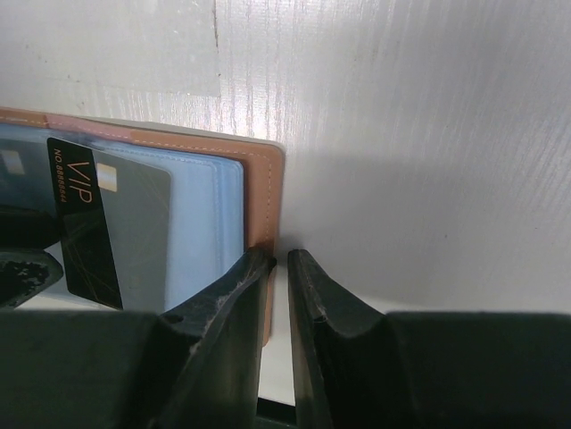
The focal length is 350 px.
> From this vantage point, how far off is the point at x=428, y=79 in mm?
about 108 millimetres
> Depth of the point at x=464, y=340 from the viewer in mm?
about 32 millimetres
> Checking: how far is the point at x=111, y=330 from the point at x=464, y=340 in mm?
about 32 millimetres
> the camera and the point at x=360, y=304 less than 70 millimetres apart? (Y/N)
N
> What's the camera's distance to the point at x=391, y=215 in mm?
about 132 millimetres
